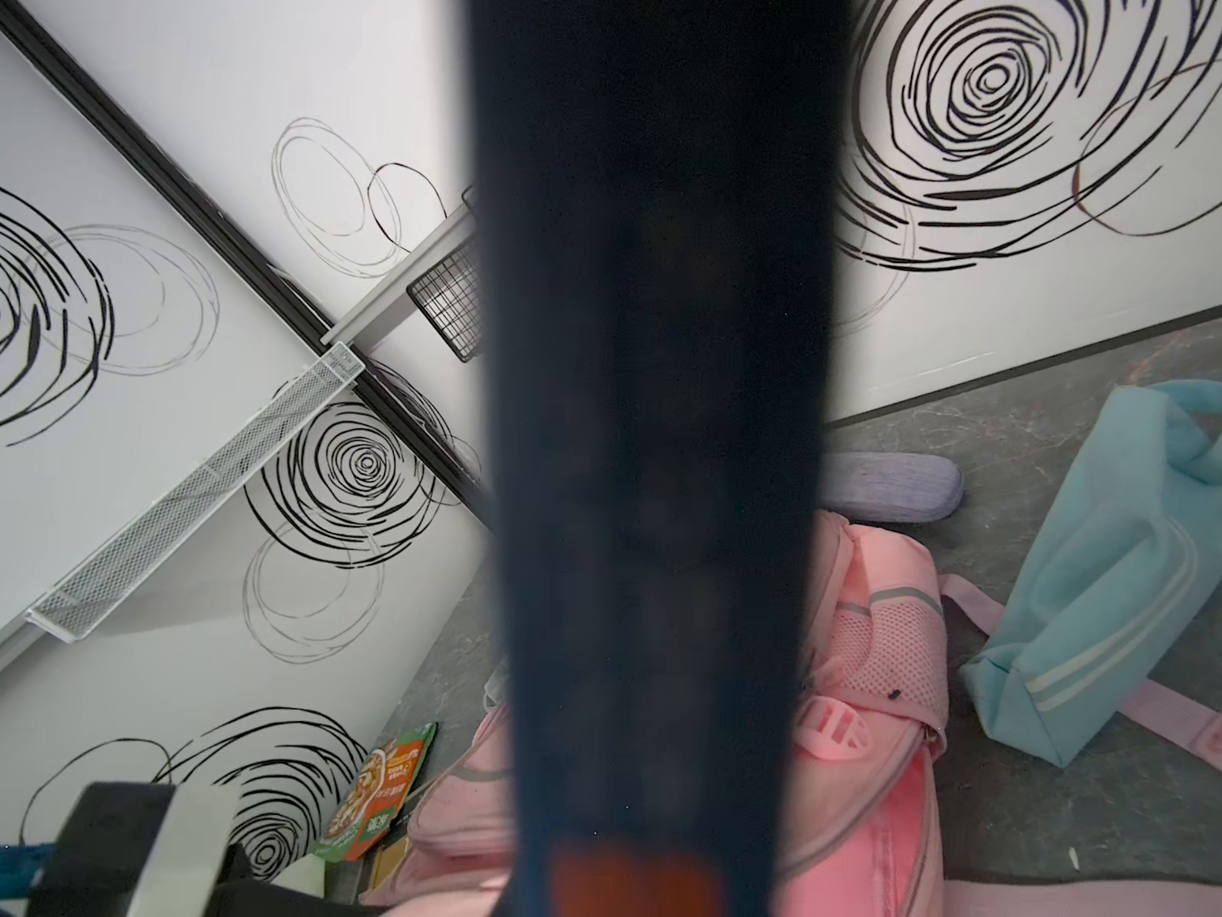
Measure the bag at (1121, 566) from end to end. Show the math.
True span ≈ 25.5 cm
Endpoints: (1022, 750), (1221, 383)
Apparent span = sqrt((1221 - 1022)^2 + (750 - 383)^2) = 417 px
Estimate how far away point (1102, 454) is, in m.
0.326
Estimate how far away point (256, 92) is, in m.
0.659
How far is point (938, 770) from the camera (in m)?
0.330
